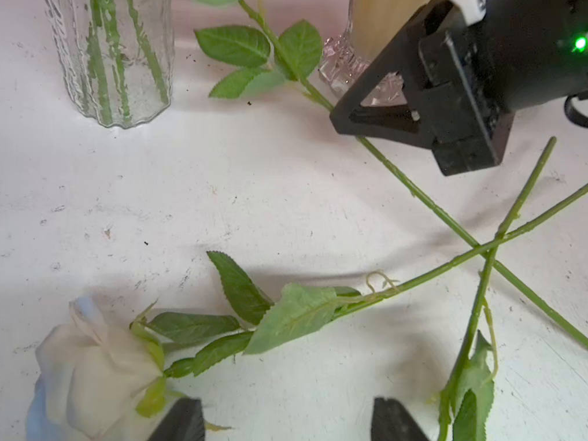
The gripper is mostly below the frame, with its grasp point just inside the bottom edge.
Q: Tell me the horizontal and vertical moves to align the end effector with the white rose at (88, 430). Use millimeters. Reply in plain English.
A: Correction is 76mm left and 53mm down.
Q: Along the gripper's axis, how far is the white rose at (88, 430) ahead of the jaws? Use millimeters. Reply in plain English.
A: It's 34mm.
